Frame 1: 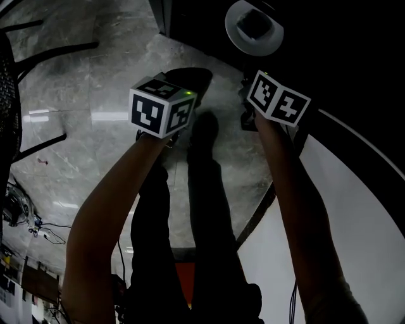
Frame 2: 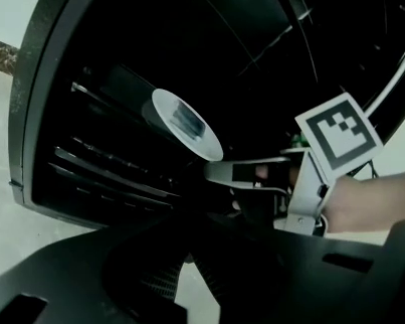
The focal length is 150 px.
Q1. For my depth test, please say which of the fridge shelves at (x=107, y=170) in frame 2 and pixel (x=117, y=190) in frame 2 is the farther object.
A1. pixel (x=117, y=190) in frame 2

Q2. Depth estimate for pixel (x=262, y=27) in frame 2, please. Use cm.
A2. 28.3

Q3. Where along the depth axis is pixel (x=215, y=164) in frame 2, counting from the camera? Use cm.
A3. 18.5

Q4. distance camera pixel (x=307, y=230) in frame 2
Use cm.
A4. 12.1

